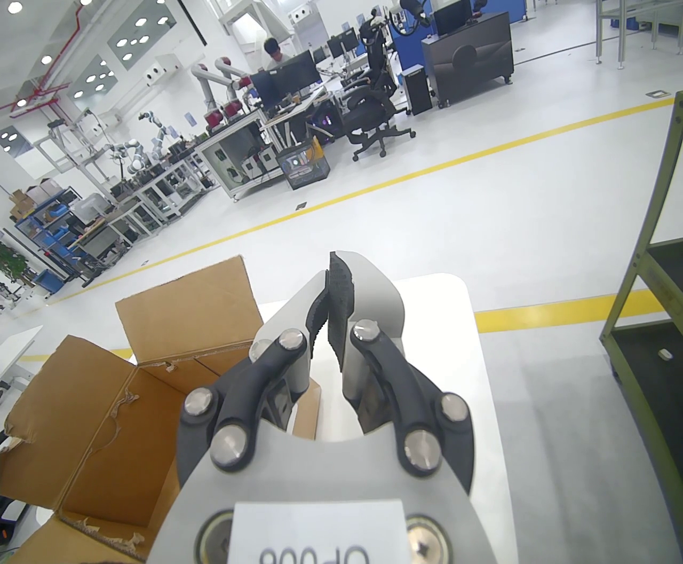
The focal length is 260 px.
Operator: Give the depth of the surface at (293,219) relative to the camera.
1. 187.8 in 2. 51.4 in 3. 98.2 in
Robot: 3
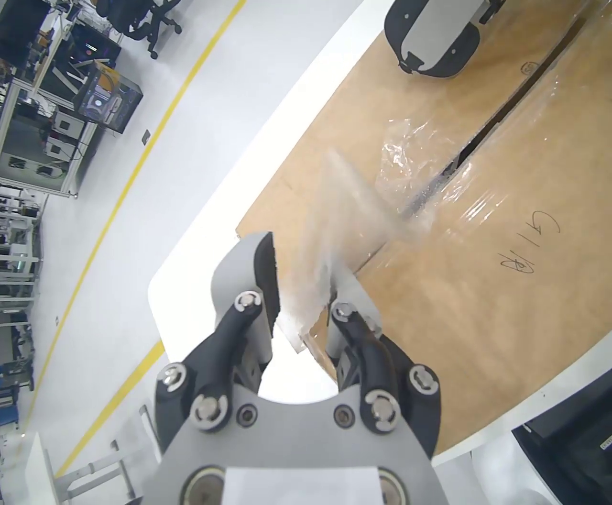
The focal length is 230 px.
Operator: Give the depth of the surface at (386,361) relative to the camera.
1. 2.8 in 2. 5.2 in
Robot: 1
